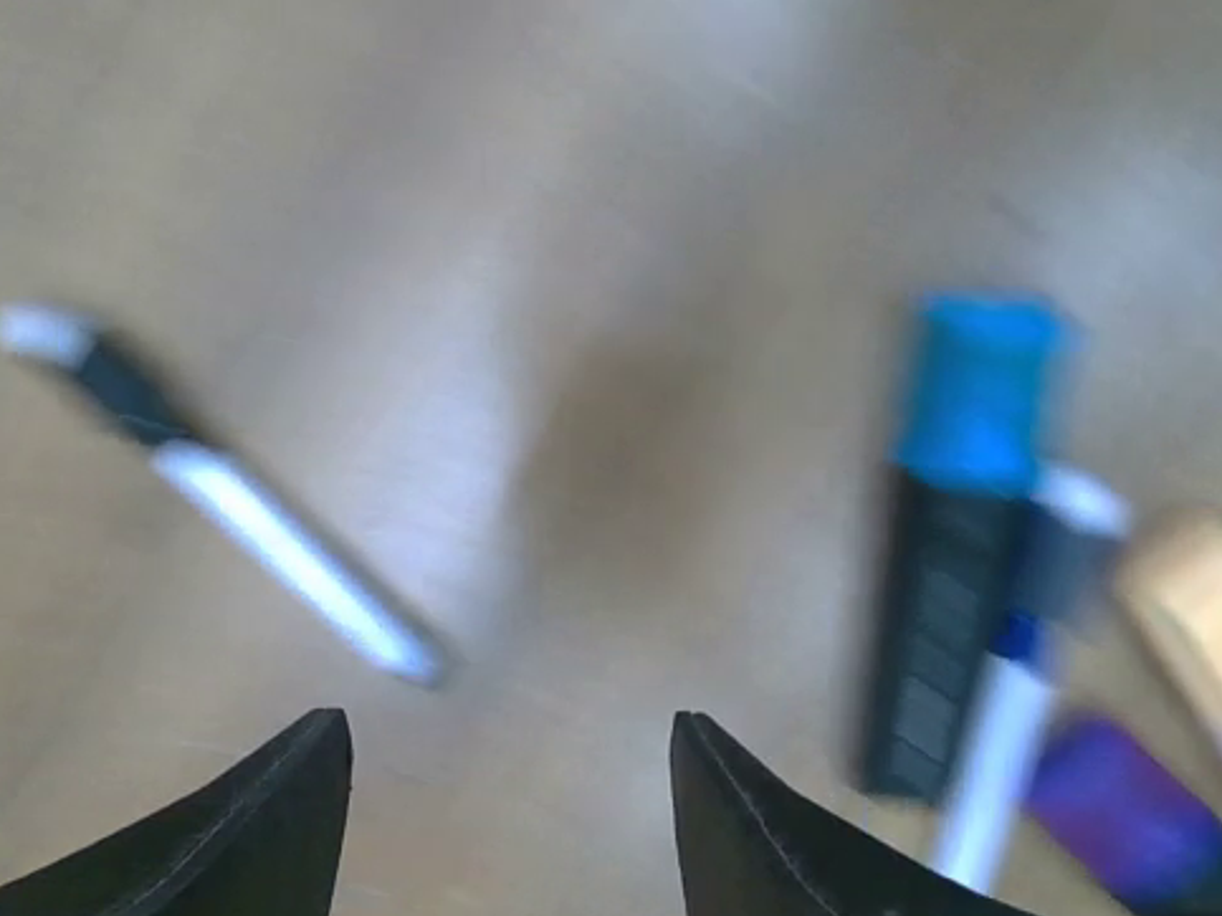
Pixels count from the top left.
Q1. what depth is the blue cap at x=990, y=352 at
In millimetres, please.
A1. approx. 178mm

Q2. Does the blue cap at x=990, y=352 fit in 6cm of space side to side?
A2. yep

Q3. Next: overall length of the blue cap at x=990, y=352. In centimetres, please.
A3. approx. 3.6cm

